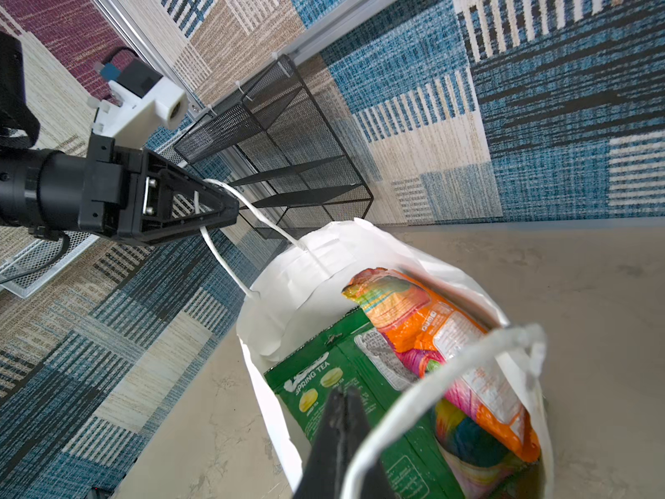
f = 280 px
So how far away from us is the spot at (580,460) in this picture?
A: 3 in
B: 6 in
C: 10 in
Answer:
C
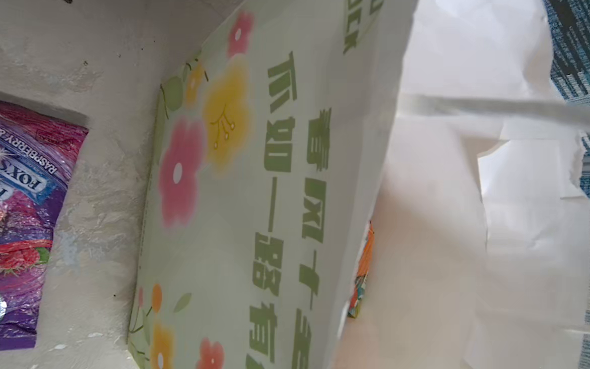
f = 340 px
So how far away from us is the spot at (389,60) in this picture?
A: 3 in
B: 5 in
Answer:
A
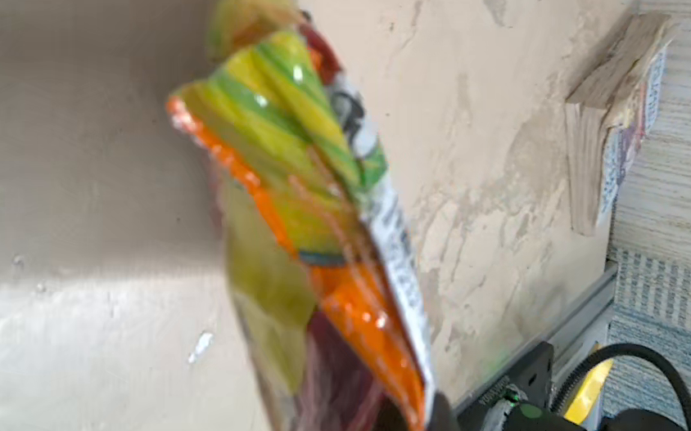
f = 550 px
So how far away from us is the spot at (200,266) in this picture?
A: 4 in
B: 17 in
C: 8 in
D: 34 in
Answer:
C
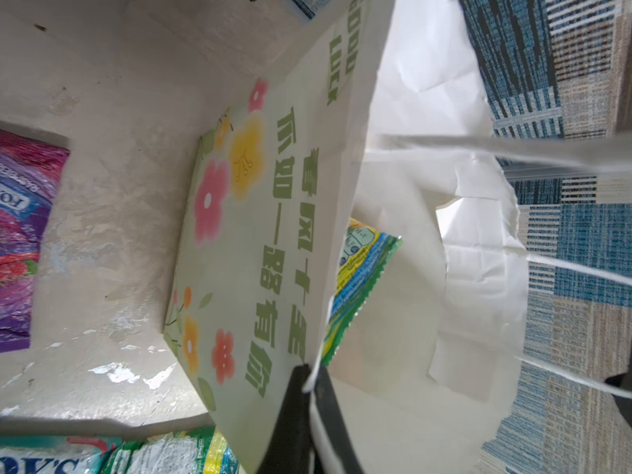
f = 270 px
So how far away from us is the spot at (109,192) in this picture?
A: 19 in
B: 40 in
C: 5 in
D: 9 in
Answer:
D
